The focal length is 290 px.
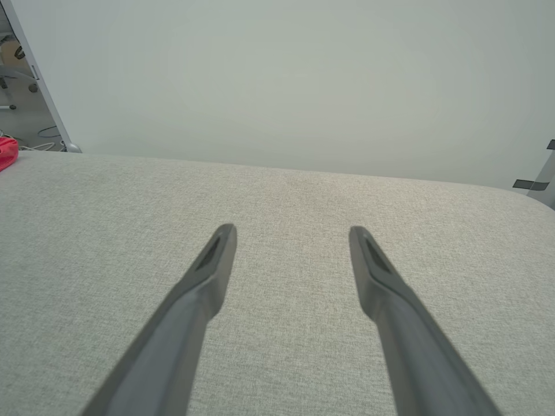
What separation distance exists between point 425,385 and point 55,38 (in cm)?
90.1

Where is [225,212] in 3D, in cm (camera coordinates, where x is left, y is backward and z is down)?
(6.3, -34.9, 0.6)

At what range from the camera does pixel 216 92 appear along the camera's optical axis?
0.622m

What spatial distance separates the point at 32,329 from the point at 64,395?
71 millimetres

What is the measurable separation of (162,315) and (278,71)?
0.581 metres

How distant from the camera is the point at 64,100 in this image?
2.415 feet

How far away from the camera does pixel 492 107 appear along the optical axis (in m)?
0.508

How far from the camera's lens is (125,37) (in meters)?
0.597

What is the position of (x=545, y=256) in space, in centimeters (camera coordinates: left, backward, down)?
(-30.4, -30.5, 5.6)

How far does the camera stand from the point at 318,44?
20.43 inches

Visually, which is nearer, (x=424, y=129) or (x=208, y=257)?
(x=208, y=257)

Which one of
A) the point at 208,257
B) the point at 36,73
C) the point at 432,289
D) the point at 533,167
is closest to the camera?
the point at 208,257

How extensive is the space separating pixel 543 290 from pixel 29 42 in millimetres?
1057

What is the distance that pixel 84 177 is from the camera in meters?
0.422

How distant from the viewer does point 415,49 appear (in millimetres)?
486

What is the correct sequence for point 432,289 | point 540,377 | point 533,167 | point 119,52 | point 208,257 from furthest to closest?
point 119,52
point 533,167
point 432,289
point 540,377
point 208,257

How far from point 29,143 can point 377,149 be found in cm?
171.0

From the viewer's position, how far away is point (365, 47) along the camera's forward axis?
50.3cm

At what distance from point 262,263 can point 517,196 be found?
423 mm

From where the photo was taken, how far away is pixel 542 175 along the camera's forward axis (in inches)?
21.98

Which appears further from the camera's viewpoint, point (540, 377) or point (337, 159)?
point (337, 159)

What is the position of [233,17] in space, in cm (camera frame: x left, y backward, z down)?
(8.1, -52.5, -35.9)

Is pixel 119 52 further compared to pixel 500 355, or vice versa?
pixel 119 52
